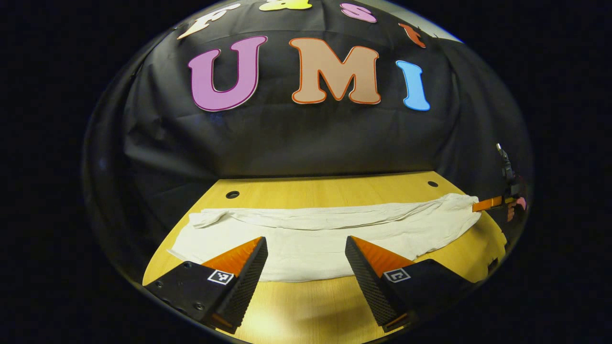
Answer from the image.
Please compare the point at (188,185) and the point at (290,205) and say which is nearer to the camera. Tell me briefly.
Pretty sure it's the point at (290,205).
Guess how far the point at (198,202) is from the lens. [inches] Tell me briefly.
18.8 inches or so.
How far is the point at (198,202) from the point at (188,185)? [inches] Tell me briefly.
That's roughly 7.1 inches.
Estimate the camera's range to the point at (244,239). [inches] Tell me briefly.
12.6 inches from the camera.
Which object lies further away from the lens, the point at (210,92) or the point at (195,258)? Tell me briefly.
Probably the point at (210,92).
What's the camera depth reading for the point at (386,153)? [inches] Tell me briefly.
It's 21.4 inches away.
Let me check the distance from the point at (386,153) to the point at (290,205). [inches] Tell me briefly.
The distance is about 16.9 inches.
